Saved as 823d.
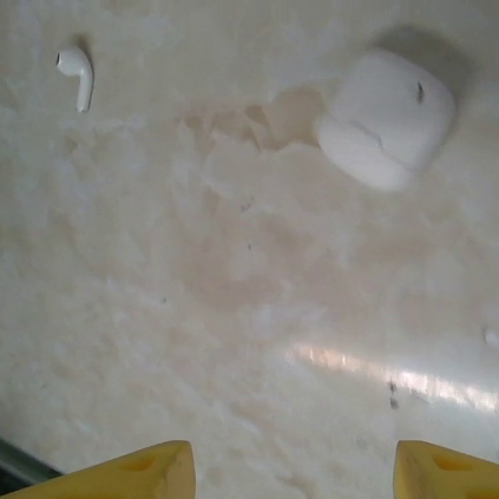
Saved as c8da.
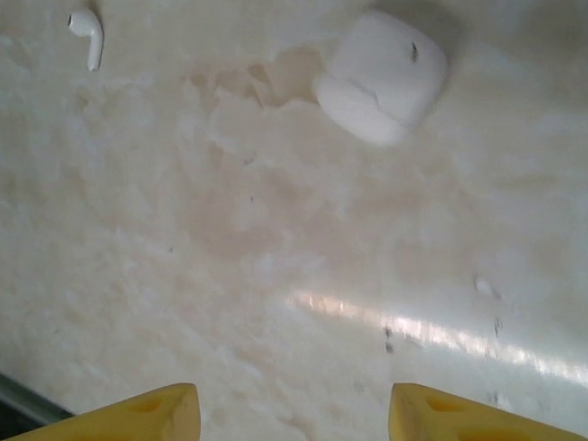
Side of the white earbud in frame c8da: left.
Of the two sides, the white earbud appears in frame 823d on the left.
